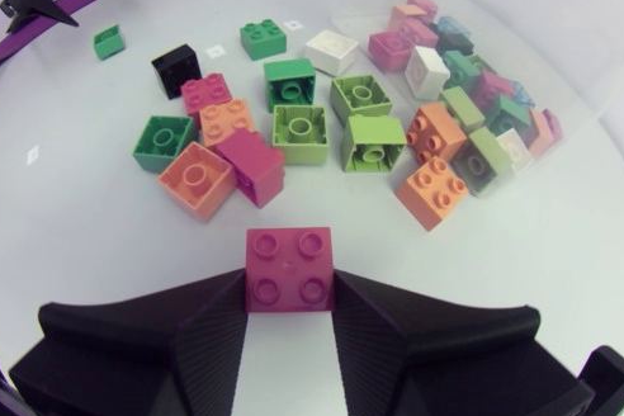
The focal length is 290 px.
Should a gripper that must stay clear of the magenta brick seen at 289,263 avoid moving right from the orange brick seen at 430,193, as seen by the camera? Format: JSON
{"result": "no"}
Sweeping across the image from its right edge, which of the orange brick seen at 430,193 or the magenta brick seen at 289,263 would the gripper draw level with first? Format: JSON
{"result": "the orange brick"}
